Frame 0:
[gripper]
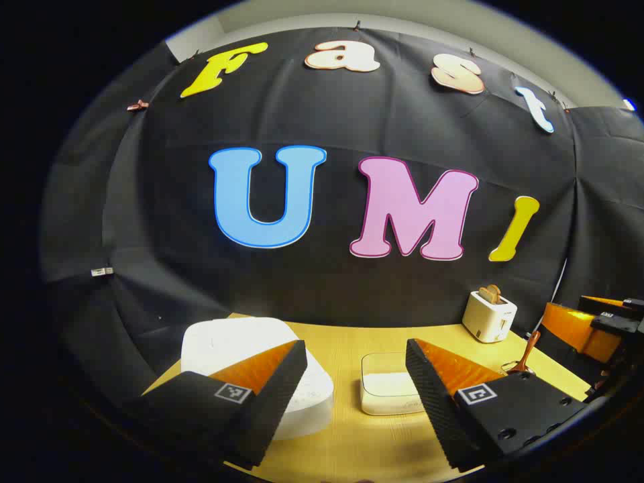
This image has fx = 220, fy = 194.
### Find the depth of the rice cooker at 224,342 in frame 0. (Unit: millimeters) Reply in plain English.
Looks like 337 mm.

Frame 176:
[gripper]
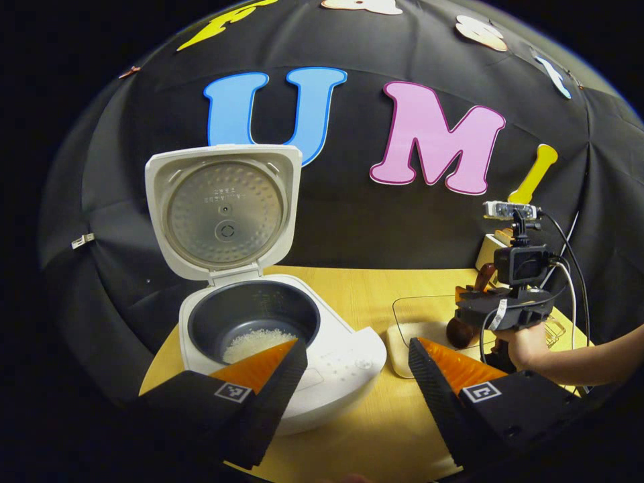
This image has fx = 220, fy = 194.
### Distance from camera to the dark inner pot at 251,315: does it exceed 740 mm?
No

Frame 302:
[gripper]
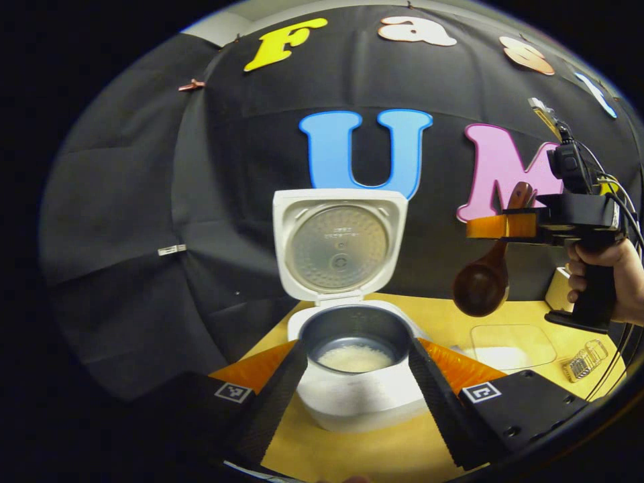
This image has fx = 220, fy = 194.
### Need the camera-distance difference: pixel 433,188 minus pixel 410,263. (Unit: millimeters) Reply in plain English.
Close to -133 mm.

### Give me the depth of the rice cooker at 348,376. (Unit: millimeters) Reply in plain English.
Depth: 201 mm.

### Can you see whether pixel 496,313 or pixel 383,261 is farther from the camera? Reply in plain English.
Pixel 496,313 is more distant.

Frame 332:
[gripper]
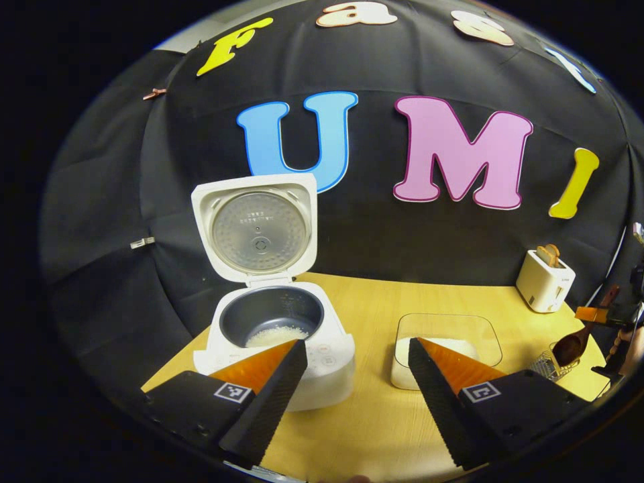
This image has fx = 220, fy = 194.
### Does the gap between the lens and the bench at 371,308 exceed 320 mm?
Yes

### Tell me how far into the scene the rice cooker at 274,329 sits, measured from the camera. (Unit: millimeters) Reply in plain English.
It's about 455 mm away.

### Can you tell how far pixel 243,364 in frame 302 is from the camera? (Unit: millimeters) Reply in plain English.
Depth: 102 mm.

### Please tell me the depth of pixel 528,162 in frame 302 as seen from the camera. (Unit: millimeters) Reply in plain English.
That's 317 mm.

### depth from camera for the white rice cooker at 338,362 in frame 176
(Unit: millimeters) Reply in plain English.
Around 175 mm.

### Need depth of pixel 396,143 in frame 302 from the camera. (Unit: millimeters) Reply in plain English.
442 mm, roughly.

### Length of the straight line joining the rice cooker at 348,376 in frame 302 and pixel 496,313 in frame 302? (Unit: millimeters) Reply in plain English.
~626 mm

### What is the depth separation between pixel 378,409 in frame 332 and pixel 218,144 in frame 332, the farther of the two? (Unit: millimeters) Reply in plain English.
280 mm, approximately.

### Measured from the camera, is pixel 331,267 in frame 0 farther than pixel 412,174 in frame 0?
Yes

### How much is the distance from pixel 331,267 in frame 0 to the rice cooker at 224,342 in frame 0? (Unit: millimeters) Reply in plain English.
I'd say 376 mm.

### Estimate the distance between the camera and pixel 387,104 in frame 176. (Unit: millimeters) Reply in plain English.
The depth is 368 mm.

